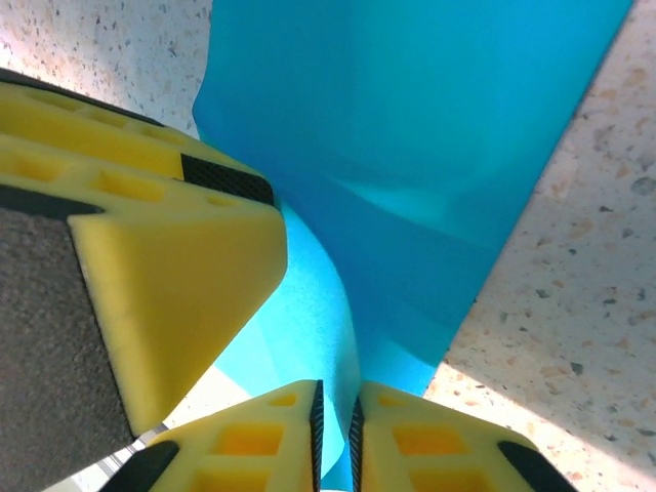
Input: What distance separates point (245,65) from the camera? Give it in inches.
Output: 4.3 inches
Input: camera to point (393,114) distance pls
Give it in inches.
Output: 3.6 inches
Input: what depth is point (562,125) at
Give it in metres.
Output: 0.074 metres
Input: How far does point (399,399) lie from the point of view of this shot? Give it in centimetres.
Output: 7.7 centimetres
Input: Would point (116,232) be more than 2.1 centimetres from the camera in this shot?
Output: Yep
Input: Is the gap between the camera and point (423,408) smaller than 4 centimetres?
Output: Nope
